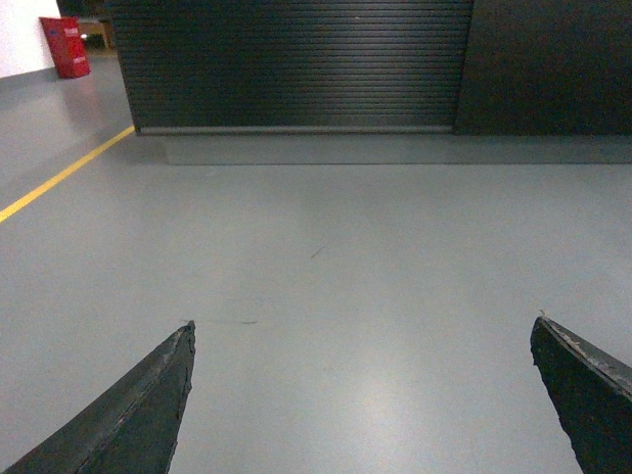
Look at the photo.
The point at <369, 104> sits 63.0 inches from the camera.
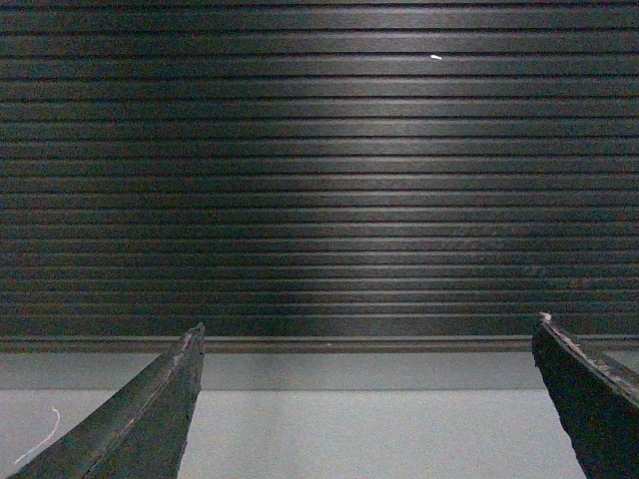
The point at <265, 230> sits 20.6 inches from the camera.
